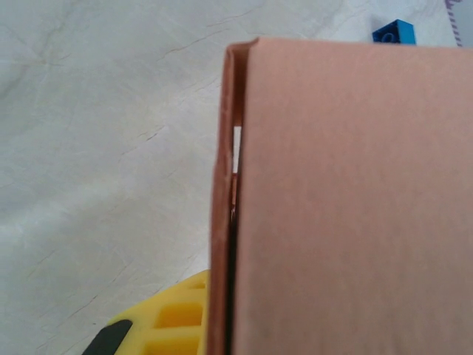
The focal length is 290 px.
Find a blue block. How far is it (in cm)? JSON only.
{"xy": [397, 31], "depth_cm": 33.4}
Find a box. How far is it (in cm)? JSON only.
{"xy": [342, 251], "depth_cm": 4.7}
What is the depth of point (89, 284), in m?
0.163
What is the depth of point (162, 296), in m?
0.073
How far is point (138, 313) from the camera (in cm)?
6.5
